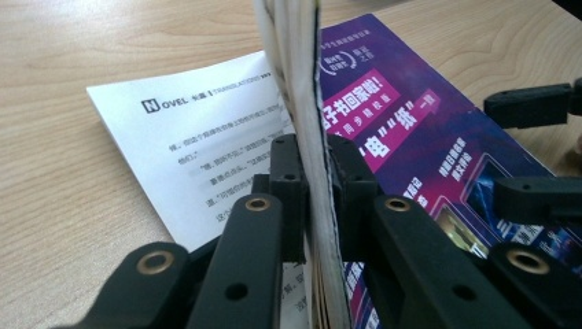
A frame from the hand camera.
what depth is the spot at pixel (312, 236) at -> about 84 millimeters
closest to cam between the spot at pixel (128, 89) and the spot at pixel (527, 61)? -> the spot at pixel (128, 89)
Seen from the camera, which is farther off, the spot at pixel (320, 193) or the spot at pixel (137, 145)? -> the spot at pixel (137, 145)
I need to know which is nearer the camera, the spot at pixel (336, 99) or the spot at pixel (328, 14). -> the spot at pixel (336, 99)
